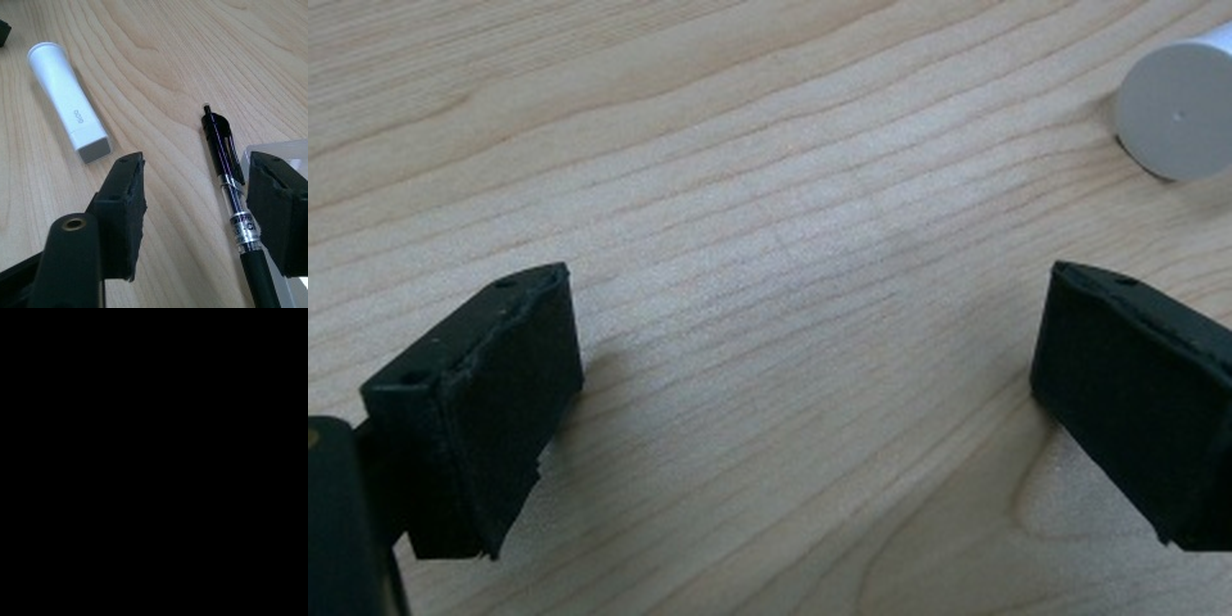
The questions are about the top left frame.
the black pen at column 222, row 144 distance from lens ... 16.3 cm
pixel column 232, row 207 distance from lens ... 14.6 cm
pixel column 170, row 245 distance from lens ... 14.3 cm
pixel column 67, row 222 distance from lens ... 7.0 cm
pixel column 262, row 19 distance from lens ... 23.7 cm
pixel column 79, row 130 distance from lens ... 15.9 cm
